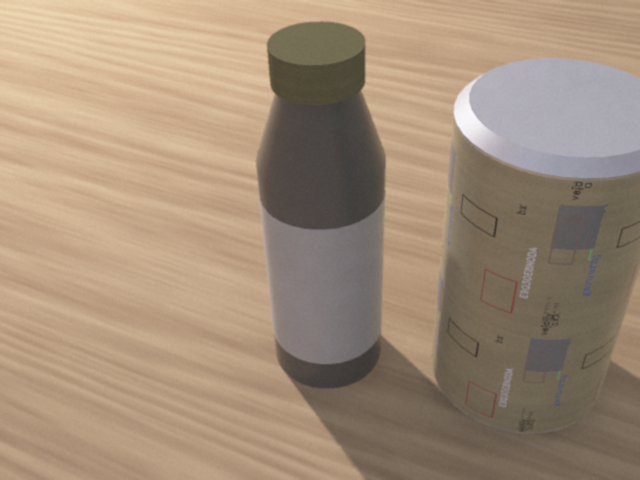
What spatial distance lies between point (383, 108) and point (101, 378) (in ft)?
0.802

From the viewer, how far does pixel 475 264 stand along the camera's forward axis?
9.40 inches

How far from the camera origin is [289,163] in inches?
9.32

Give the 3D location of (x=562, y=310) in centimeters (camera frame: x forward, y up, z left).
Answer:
(23.4, -2.2, -7.5)

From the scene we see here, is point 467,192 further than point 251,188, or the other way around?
point 251,188

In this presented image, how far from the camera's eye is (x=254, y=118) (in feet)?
1.509

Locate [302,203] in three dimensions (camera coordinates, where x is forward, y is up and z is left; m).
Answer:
(0.241, 0.012, 0.006)

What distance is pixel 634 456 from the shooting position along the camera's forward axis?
271 millimetres

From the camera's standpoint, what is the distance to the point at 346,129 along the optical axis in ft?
0.763

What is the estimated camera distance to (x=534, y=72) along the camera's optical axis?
9.43 inches

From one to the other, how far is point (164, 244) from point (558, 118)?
21.4 centimetres

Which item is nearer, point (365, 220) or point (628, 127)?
point (628, 127)

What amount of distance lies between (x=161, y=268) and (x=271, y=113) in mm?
142

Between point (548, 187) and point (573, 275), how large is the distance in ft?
0.110

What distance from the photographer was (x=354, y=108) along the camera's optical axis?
233mm

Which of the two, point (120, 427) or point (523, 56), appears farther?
point (523, 56)

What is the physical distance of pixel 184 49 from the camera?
536 mm
